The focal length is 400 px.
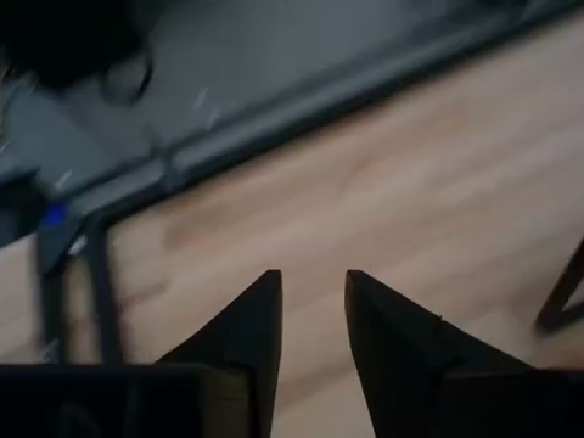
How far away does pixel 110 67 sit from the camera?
2.01 metres

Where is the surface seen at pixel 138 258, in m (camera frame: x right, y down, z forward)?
(-0.159, 0.041, 0.401)

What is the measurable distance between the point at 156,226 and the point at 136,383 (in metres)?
0.41

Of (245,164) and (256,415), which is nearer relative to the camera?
(256,415)

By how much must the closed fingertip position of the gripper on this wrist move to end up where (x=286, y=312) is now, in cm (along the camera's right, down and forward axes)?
(-1.2, 6.1, 23.4)

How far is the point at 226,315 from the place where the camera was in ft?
0.24

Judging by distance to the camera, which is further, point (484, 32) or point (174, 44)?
point (174, 44)

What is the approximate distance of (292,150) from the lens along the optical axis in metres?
0.44

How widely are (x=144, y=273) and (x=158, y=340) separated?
2.91 inches

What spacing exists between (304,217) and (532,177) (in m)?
0.21

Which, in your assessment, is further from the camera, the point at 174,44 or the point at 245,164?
the point at 174,44

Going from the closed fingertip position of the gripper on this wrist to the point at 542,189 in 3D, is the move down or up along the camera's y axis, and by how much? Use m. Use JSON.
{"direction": "up", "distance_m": 0.047}

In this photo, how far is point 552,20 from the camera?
0.47 m

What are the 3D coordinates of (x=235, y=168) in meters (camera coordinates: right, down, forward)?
(-0.064, -0.057, 0.441)

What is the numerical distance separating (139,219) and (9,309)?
0.15 meters

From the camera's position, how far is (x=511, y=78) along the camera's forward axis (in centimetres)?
43.1

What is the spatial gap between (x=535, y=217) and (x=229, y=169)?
30.2 cm

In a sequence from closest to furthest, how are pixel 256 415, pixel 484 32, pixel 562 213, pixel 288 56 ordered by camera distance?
pixel 256 415 < pixel 562 213 < pixel 484 32 < pixel 288 56

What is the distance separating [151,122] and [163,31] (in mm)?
679

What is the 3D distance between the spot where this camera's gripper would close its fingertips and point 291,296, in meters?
0.25

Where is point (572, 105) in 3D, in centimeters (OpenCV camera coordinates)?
(28.0, -11.4, 40.0)

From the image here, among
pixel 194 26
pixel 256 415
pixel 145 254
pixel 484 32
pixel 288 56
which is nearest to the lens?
pixel 256 415

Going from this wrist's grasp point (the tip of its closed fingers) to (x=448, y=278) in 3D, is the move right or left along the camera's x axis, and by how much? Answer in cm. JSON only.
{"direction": "right", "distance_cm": 12.4}

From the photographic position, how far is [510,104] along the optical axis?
0.41 metres

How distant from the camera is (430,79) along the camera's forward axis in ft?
1.47

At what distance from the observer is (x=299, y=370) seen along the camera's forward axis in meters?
0.32

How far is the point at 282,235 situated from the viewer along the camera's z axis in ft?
1.27
